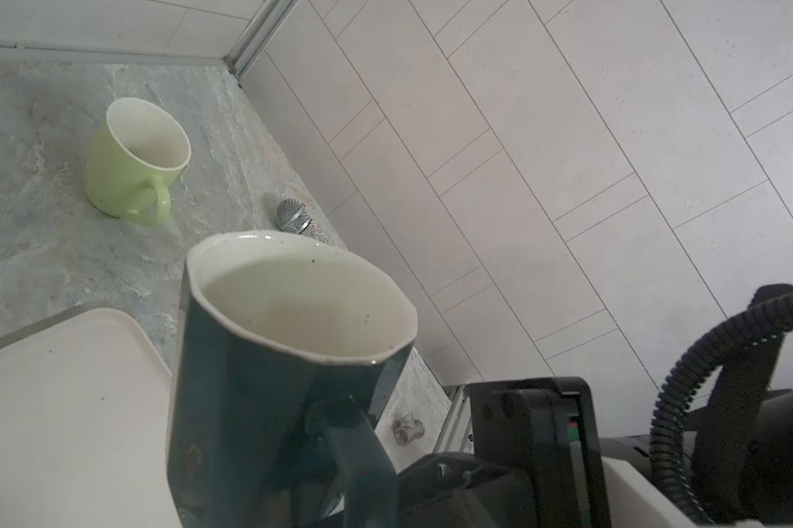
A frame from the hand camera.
Query: In the left-right direction, how far is the mug at pixel (137, 161) from the fingers?
Result: left by 0.216 meters
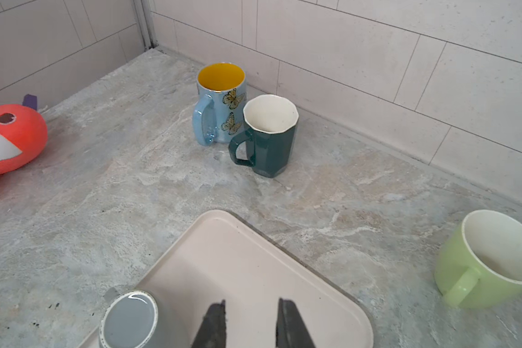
Query: In the left-right direction, how far is the light green mug at pixel (505, 259) from the fingers?
Result: right by 0.303 meters
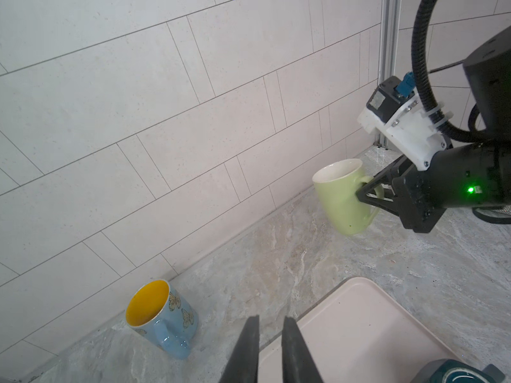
Query: In the left-right direction, how far is the handle at pixel (175, 346) from the fingers?
Result: left by 0.148 meters
